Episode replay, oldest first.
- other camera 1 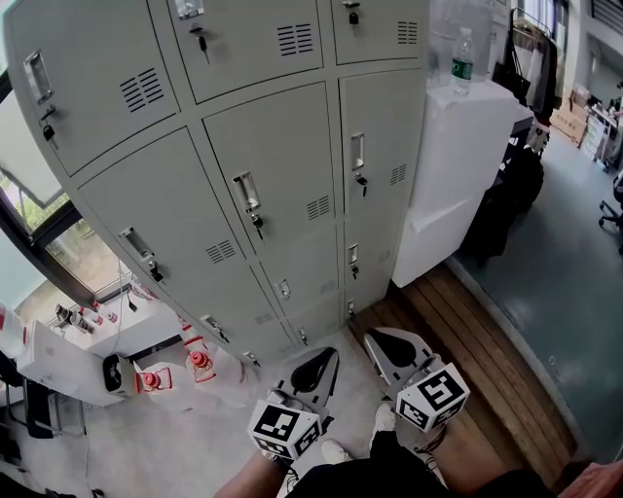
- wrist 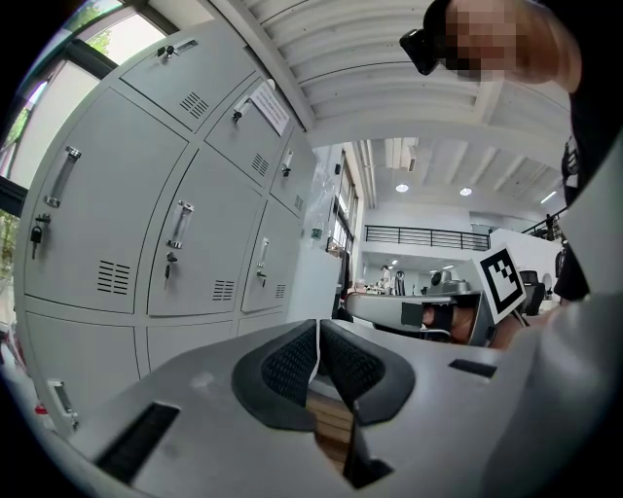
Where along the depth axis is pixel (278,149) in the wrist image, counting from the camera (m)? 0.541
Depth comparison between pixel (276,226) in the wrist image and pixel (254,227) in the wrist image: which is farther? pixel (276,226) in the wrist image
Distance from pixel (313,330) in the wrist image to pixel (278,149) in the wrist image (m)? 0.665
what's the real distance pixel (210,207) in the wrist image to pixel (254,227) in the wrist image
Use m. 0.169
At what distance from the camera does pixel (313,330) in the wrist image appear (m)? 0.097
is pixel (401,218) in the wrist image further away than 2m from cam Yep.
